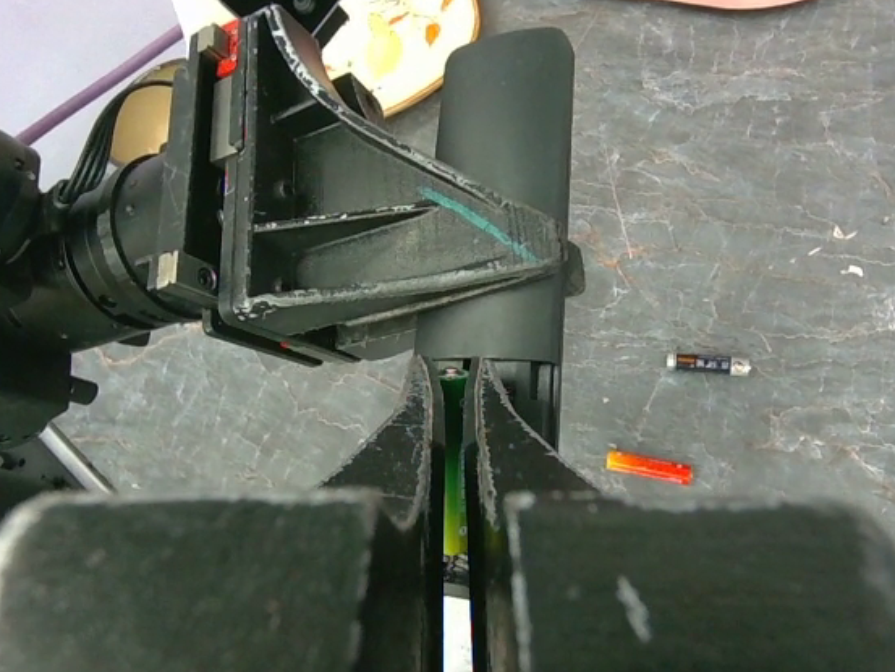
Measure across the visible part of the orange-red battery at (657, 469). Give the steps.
Physical span ≈ 4.3 cm
Edges: (608, 459), (692, 476)
Span in the image = √((692 - 608)² + (476 - 459)²) = 86 px
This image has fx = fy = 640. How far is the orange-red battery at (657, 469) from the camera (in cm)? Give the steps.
Depth = focal length · physical span / span in the image = 640 · 4.3 / 86 = 32.0 cm
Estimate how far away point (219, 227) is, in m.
0.179
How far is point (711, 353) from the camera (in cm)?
35.2
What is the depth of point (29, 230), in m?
0.204
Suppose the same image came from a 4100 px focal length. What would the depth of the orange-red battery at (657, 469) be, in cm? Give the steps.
Depth = focal length · physical span / span in the image = 4100 · 4.3 / 86 = 205.0 cm
